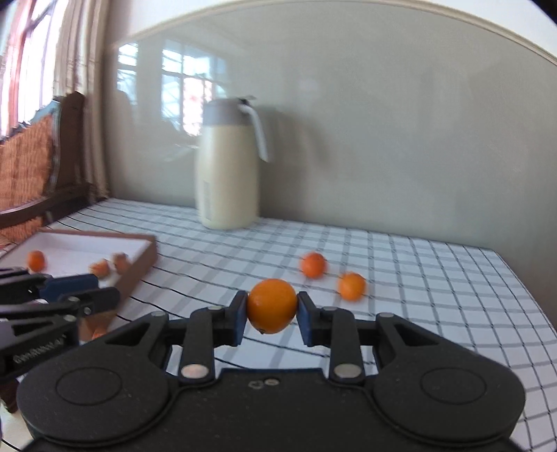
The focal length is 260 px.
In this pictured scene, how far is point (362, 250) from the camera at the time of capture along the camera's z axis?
1.550 ft

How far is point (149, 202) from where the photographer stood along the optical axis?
2.553 feet

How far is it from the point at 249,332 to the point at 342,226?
15.68 inches

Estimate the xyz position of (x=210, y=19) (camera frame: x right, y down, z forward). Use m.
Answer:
(-0.166, -0.579, 0.500)

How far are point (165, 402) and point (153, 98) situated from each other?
32.07 inches

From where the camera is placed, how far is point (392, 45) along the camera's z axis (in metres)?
0.408

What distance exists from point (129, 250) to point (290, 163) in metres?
0.396

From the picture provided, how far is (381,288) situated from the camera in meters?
0.359

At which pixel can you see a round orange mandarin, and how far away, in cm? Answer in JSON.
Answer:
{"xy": [272, 306], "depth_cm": 12.9}

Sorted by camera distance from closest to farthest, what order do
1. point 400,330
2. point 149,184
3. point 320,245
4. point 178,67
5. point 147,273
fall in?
point 400,330, point 147,273, point 320,245, point 178,67, point 149,184

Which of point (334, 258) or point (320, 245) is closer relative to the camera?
point (334, 258)

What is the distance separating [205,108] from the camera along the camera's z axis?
472mm

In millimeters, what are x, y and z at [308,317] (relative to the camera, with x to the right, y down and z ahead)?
(15, 34, 104)

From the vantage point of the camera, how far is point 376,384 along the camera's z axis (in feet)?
0.165

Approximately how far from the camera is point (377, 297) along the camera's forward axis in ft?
1.113

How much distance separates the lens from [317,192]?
594mm

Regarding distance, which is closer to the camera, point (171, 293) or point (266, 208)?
point (171, 293)

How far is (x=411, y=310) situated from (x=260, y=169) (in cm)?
46.2
